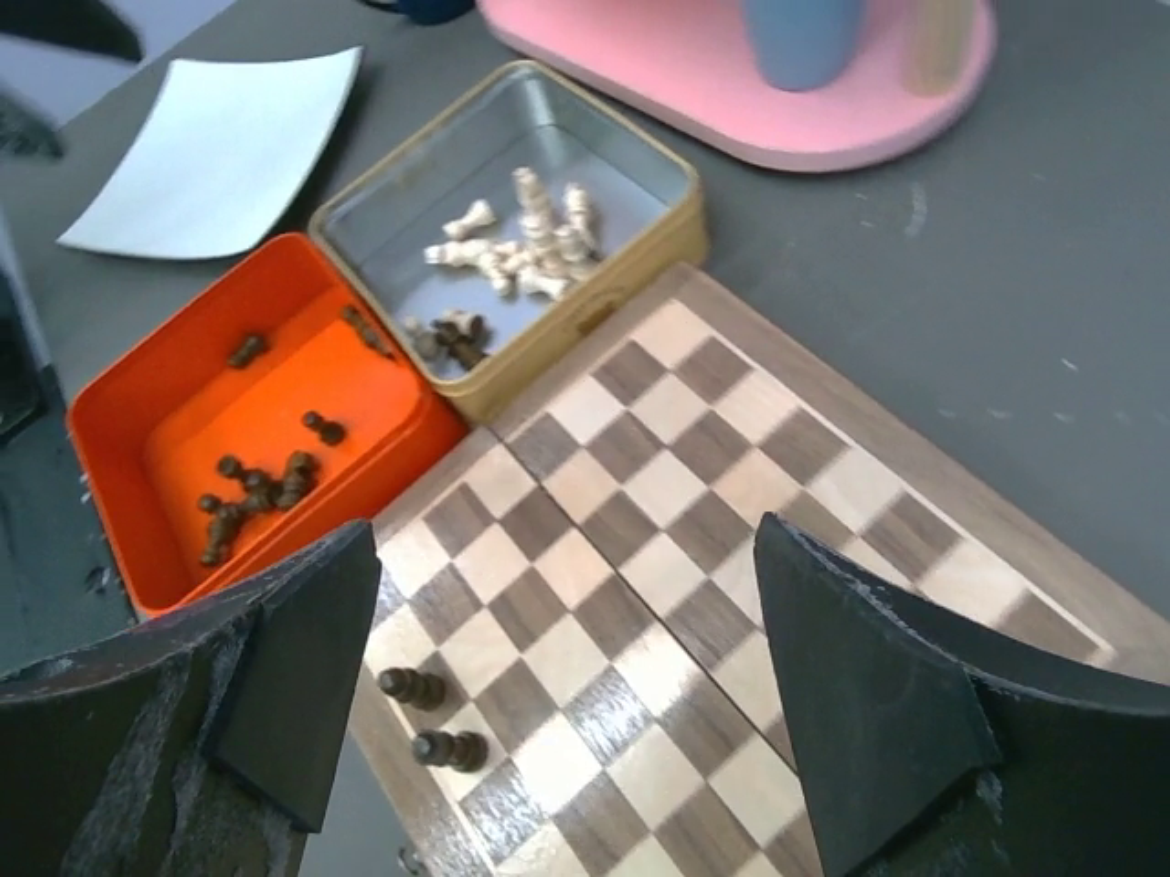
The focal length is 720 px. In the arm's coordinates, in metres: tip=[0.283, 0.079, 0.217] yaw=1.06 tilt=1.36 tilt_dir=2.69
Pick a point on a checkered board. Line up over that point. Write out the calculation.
Checkered board: pixel (571, 580)
Spot straight below the gripper: (672, 681)
Offset right in the image ≈ -0.046 m
Offset up in the image ≈ 0.048 m
Image right, in the arm's axes = (cos(yaw), sin(yaw)) = (cos(1.06), sin(1.06)) = (0.489, 0.872)
Image up, in the arm's axes = (-sin(yaw), cos(yaw)) = (-0.872, 0.489)
Move = offset right × image right + offset up × image up = -0.046 × (0.489, 0.872) + 0.048 × (-0.872, 0.489) = (-0.064, -0.017) m
Goal = tip + move = (0.283, 0.079) + (-0.064, -0.017) = (0.219, 0.062) m
Distance to move = √((-0.064)² + (-0.017)²) = 0.066 m
Lined up to begin with (within 0.02 m)? 0.066 ≥ 0.02, so no
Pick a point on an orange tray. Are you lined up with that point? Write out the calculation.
Orange tray: pixel (169, 410)
Spot straight below the gripper: (672, 681)
Offset right in the image ≈ -0.336 m
Offset up in the image ≈ 0.192 m
Image right, in the arm's axes = (cos(yaw), sin(yaw)) = (cos(1.06), sin(1.06)) = (0.489, 0.872)
Image up, in the arm's axes = (-sin(yaw), cos(yaw)) = (-0.872, 0.489)
Move = offset right × image right + offset up × image up = -0.336 × (0.489, 0.872) + 0.192 × (-0.872, 0.489) = (-0.332, -0.199) m
Goal = tip + move = (0.283, 0.079) + (-0.332, -0.199) = (-0.049, -0.120) m
Distance to move = √((-0.332)² + (-0.199)²) = 0.387 m
Lined up (within 0.02 m)? 0.387 ≥ 0.02, so no
